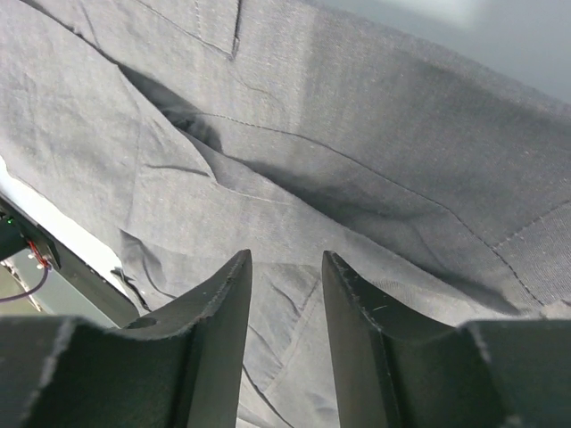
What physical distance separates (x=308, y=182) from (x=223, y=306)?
0.104 meters

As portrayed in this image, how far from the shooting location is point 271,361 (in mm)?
331

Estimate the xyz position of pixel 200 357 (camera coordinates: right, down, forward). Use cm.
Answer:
(-1.7, 2.7, 6.6)

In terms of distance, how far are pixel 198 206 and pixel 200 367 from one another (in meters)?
0.179

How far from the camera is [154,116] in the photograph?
22.3 centimetres

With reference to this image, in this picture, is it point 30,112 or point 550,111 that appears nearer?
point 550,111

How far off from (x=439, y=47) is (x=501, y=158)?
0.153ft

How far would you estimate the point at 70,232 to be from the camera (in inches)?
19.31

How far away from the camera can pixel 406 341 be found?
0.045m

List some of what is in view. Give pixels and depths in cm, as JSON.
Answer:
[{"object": "grey cloth", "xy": [295, 178], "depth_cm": 18.5}]

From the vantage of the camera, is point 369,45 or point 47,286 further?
point 47,286

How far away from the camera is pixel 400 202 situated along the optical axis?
16.1cm

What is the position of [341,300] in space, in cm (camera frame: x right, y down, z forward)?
(1.4, 2.5, 9.9)

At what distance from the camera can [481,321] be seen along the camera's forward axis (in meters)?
0.035

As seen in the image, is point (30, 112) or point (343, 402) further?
point (30, 112)

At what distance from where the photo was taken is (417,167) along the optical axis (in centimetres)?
14.8

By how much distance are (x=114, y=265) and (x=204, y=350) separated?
0.445 metres

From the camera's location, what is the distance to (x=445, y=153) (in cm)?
14.0
